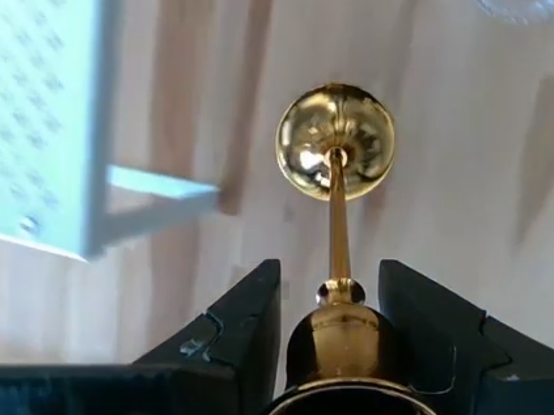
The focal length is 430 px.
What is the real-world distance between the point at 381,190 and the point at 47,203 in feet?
0.672

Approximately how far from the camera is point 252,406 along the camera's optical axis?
0.071 m

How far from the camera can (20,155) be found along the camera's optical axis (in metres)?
0.184

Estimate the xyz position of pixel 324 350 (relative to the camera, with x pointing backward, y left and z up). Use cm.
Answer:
(-7.3, -0.8, -2.5)

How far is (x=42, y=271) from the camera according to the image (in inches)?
15.34

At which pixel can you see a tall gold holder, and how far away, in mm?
(335, 152), 228 mm

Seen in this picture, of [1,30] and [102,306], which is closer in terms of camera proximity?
[1,30]

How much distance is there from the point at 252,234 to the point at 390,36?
0.172m

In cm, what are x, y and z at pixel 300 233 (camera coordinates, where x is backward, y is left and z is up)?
(-31.7, -1.8, -2.0)

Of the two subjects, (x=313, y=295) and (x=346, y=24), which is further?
(x=313, y=295)

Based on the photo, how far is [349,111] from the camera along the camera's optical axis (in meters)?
0.224

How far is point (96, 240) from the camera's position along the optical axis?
188 mm

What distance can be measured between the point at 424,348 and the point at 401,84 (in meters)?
0.239

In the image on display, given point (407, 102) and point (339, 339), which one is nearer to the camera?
point (339, 339)

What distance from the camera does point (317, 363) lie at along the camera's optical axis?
70mm

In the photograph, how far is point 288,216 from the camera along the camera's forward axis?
1.042ft

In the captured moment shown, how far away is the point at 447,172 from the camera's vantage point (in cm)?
28.2

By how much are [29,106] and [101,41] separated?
4.2 centimetres
